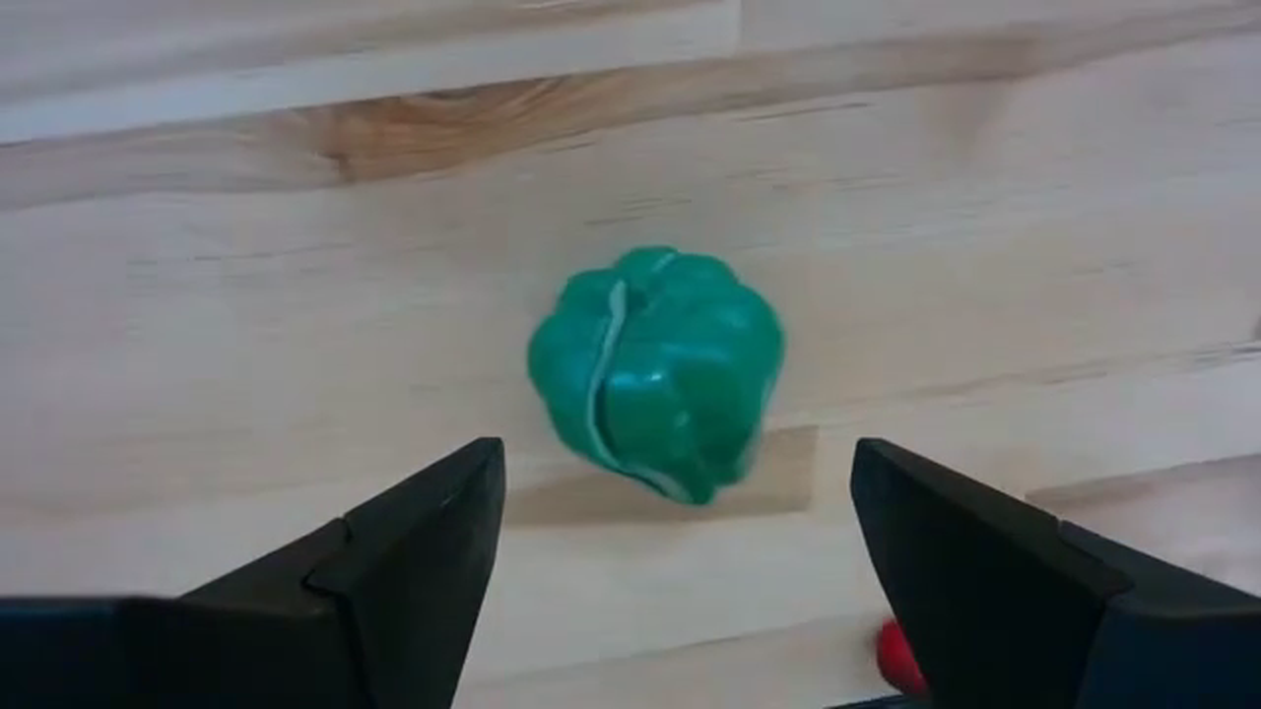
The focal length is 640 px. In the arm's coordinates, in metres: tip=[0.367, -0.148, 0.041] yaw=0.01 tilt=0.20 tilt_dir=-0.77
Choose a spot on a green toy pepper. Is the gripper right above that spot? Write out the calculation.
Green toy pepper: pixel (655, 375)
Spot straight below the gripper: (678, 428)
Offset right in the image: about -0.004 m
Offset up in the image: about 0.010 m
Image right, in the arm's axes = (cos(yaw), sin(yaw)) = (cos(0.01), sin(0.01)) = (1.000, 0.010)
Image up, in the arm's axes = (-sin(yaw), cos(yaw)) = (-0.010, 1.000)
Move = offset right * image right + offset up * image up = -0.004 * (1.000, 0.010) + 0.010 * (-0.010, 1.000) = (-0.004, 0.010) m
New position = tip + move = (0.367, -0.148) + (-0.004, 0.010) = (0.363, -0.138) m
Distance to move = sqrt((-0.004)^2 + 0.010^2) = 0.011 m
Lined up (within 0.02 m)? 0.011 < 0.02, so yes
